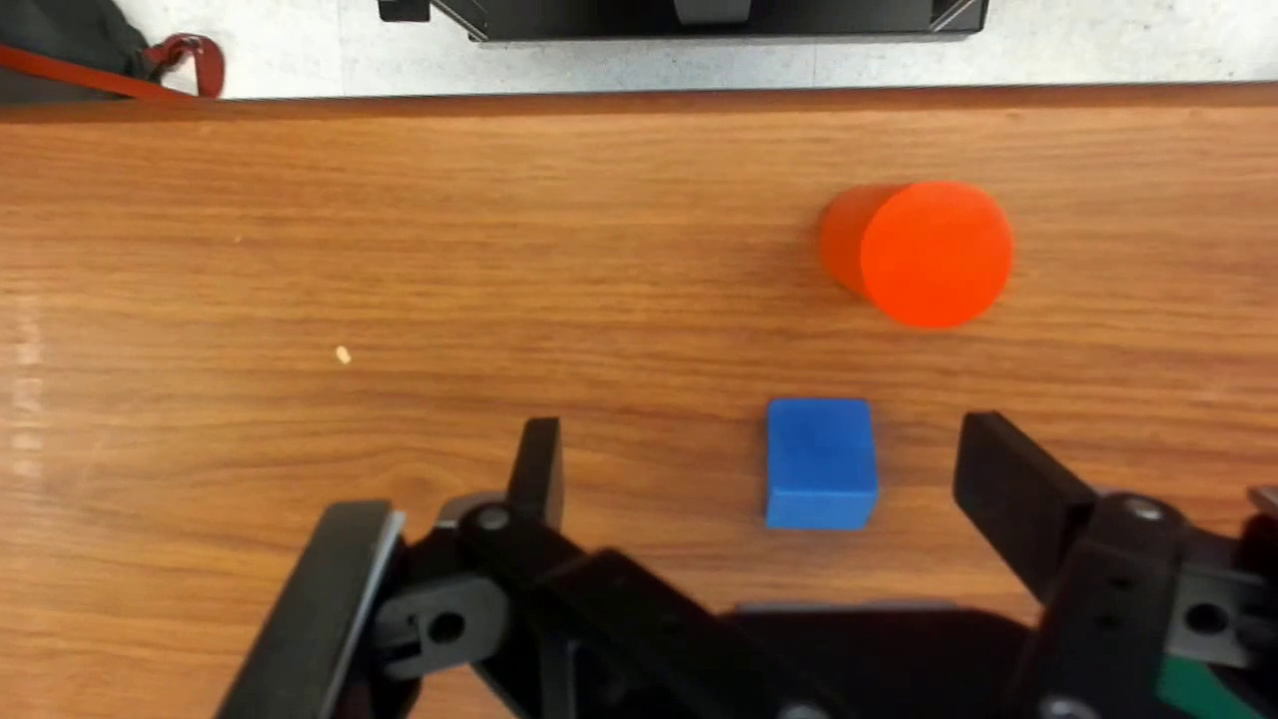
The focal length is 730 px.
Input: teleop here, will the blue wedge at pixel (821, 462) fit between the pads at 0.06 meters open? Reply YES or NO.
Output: YES
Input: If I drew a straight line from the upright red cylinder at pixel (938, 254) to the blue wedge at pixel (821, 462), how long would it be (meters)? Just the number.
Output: 0.078
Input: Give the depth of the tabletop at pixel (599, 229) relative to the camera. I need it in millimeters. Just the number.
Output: 216
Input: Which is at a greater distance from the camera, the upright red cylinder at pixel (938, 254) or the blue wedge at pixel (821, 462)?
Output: blue wedge
